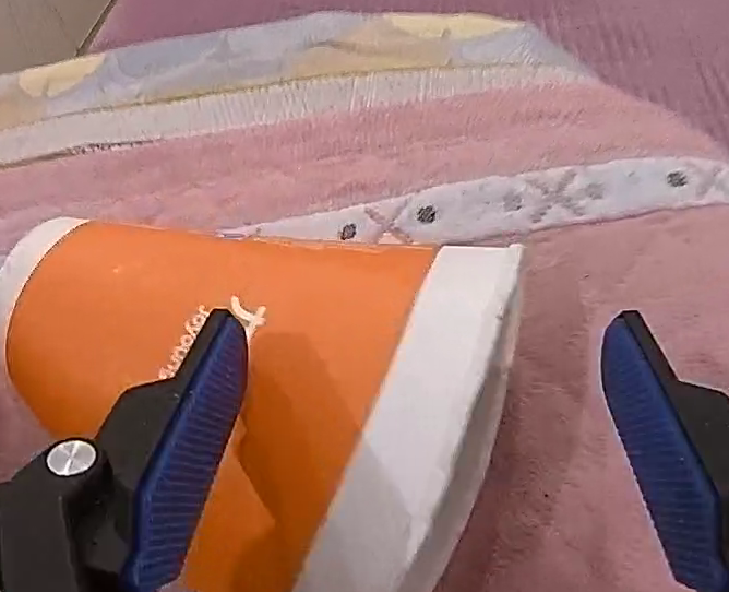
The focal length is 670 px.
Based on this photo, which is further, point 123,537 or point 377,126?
point 377,126

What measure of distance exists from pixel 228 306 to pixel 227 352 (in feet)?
0.071

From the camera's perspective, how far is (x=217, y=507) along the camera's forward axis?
0.122m

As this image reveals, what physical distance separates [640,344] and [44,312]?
0.124 meters

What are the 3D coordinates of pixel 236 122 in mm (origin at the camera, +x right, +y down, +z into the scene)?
(-46, -59, 228)

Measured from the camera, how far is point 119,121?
0.251 metres

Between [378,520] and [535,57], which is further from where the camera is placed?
[535,57]

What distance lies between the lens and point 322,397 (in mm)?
123

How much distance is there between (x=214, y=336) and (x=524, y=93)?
135mm

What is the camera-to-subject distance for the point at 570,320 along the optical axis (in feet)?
0.514

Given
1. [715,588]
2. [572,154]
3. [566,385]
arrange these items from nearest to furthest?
[715,588]
[566,385]
[572,154]

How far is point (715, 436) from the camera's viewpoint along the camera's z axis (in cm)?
8.3

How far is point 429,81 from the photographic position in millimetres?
215

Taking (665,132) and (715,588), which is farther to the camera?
(665,132)

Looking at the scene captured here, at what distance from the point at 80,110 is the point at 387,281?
0.199 metres

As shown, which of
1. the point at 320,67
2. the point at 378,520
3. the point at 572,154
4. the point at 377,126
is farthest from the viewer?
the point at 320,67

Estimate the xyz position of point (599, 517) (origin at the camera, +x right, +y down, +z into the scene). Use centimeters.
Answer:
(4.9, 5.0, 13.4)

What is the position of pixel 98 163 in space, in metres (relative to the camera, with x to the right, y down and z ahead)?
(-0.100, -0.046, 0.235)

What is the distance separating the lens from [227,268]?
0.466 feet

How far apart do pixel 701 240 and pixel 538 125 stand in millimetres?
60

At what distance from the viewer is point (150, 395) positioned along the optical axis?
9.8cm

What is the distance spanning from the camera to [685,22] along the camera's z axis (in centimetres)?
47.6

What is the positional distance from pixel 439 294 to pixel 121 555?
0.258ft
